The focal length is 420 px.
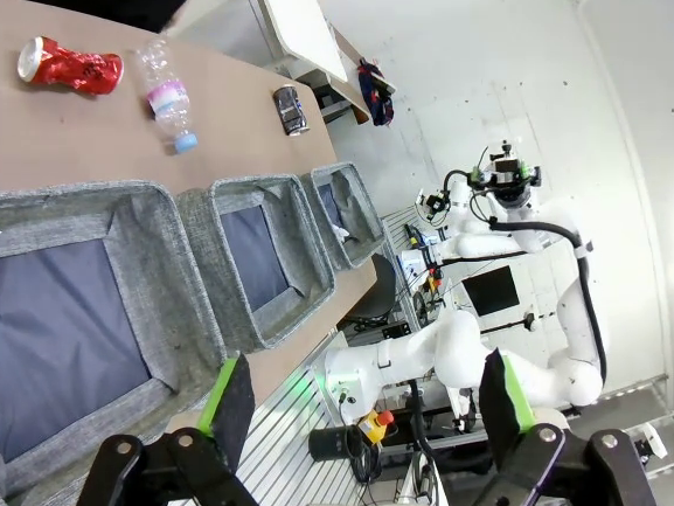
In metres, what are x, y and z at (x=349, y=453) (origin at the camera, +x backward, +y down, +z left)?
(-0.908, 0.464, -0.029)

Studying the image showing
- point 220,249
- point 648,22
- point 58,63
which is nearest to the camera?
point 58,63

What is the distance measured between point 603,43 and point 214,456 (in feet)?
13.048

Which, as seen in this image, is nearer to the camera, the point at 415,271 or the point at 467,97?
the point at 415,271

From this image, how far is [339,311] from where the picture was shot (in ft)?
3.026

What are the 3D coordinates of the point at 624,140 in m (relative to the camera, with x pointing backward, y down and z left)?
(-3.083, -1.003, -2.552)

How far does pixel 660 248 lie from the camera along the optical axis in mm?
3003

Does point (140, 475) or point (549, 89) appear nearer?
point (140, 475)

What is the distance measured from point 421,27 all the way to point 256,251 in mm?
3555

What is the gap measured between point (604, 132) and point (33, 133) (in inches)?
156.68

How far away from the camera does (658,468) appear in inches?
87.11

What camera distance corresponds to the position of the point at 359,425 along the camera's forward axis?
3.545 feet

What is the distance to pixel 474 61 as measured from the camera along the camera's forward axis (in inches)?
133.45

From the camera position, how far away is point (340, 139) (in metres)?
3.946

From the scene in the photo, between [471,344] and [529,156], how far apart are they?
120.22 inches

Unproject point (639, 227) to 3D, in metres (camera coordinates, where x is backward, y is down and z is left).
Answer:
(-3.182, -0.237, -2.754)

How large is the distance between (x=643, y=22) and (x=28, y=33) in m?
3.182

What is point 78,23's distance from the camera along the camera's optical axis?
1.398 ft

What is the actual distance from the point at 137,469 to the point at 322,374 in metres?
0.994

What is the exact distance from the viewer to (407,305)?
209.5 centimetres

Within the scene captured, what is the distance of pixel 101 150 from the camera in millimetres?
439

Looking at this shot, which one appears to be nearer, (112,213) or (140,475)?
(140,475)

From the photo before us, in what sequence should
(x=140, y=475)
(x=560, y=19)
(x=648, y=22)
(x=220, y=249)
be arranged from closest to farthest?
(x=140, y=475) → (x=220, y=249) → (x=648, y=22) → (x=560, y=19)
